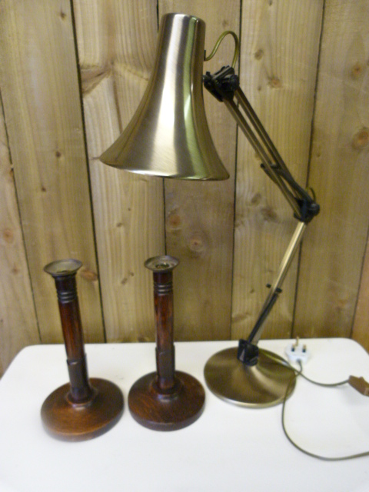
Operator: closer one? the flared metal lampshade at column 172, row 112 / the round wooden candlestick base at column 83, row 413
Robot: Closer: the flared metal lampshade
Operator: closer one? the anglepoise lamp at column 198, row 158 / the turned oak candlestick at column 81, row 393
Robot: Closer: the anglepoise lamp
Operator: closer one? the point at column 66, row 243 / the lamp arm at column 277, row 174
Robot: Closer: the lamp arm at column 277, row 174
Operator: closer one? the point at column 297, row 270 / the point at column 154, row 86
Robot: Closer: the point at column 154, row 86
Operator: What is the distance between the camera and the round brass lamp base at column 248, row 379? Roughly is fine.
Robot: 910 mm.
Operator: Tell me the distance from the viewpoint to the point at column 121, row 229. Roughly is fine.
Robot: It's about 991 mm away.
